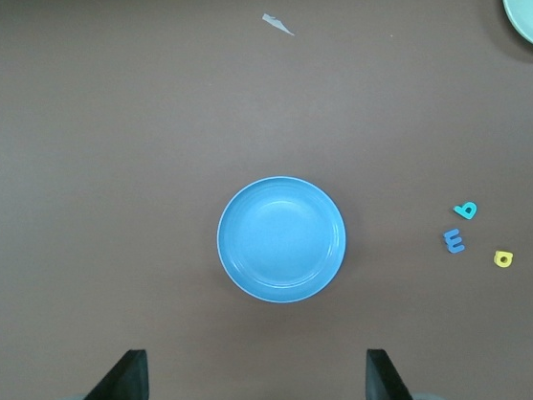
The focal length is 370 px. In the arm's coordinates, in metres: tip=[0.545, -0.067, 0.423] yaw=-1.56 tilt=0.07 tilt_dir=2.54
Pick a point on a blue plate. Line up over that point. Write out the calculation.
Blue plate: pixel (281, 234)
Where the gripper would land: (285, 218)
Error right in the image: about -0.006 m
Error up in the image: about -0.026 m
Image right, in the arm's axes = (cos(yaw), sin(yaw)) = (cos(-1.56), sin(-1.56)) = (0.011, -1.000)
Image up, in the arm's axes = (-sin(yaw), cos(yaw)) = (1.000, 0.011)
Move = error right * image right + error up * image up = -0.006 * (0.011, -1.000) + (-0.026) * (1.000, 0.011) = (-0.026, 0.006) m
New position = tip + move = (0.545, -0.067) + (-0.026, 0.006) = (0.519, -0.061) m
Length of the move = sqrt((-0.026)^2 + 0.006^2) = 0.027 m
Lined up before moving (within 0.02 m)? 0.027 >= 0.02, so no
